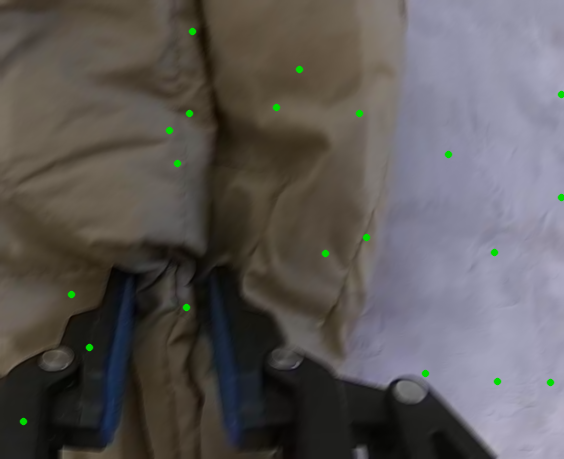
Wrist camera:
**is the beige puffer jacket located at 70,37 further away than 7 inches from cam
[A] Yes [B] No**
B

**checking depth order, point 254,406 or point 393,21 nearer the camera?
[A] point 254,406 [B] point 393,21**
A

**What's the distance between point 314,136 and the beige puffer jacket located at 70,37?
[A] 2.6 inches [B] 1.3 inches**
A

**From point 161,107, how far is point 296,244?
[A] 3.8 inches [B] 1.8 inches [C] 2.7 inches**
B

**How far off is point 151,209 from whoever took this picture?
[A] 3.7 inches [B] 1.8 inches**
A

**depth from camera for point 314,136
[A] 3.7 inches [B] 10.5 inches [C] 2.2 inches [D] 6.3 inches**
A

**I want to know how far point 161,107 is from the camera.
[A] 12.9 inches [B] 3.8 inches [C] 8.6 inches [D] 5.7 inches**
B

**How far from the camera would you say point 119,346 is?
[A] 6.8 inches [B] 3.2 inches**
B

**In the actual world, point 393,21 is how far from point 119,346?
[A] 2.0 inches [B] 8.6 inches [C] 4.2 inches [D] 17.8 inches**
C

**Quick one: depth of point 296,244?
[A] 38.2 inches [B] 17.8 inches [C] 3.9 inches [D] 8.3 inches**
C

